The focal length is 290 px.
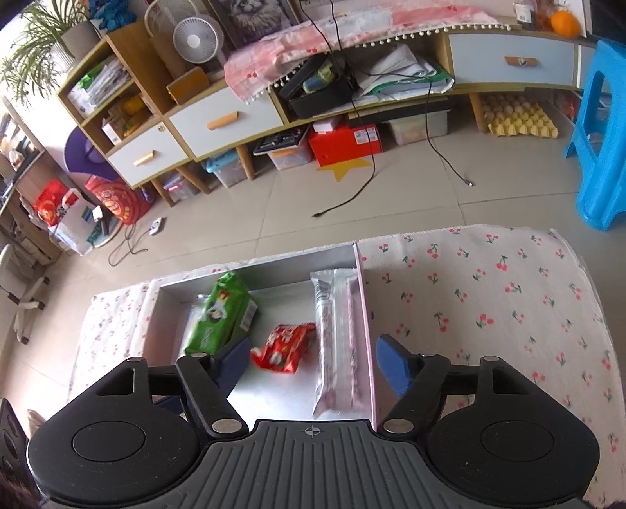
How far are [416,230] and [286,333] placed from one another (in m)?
0.558

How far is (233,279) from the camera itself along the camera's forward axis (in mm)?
284

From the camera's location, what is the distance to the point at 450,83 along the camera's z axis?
62.8 cm

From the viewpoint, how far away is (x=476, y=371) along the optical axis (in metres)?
0.078

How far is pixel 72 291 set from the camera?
50.70 inches

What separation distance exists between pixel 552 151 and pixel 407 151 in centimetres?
52.4

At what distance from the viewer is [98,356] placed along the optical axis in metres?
0.377

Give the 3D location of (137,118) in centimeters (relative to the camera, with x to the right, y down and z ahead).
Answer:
(-71.6, -61.3, 91.0)

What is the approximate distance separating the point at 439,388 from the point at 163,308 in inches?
13.39

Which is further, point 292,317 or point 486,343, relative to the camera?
point 292,317

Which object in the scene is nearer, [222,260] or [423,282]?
[423,282]

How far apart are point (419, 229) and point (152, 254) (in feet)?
3.291

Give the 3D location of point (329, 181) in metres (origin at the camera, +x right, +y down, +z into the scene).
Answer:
(0.049, -0.286, 0.918)

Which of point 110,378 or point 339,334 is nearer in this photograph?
point 110,378

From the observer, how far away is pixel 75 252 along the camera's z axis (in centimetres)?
153.9

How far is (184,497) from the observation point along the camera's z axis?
0.112ft

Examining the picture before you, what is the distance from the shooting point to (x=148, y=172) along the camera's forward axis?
101.0 centimetres

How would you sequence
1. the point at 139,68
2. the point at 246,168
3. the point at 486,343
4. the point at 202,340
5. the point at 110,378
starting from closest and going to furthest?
1. the point at 110,378
2. the point at 486,343
3. the point at 202,340
4. the point at 139,68
5. the point at 246,168

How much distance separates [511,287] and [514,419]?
9.28 inches

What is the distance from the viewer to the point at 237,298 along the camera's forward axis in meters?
0.278

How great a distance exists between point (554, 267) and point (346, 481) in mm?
305

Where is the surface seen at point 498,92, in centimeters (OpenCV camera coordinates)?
(70.9, -68.3, 80.3)

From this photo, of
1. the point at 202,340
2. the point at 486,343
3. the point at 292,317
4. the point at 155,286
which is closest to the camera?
the point at 486,343
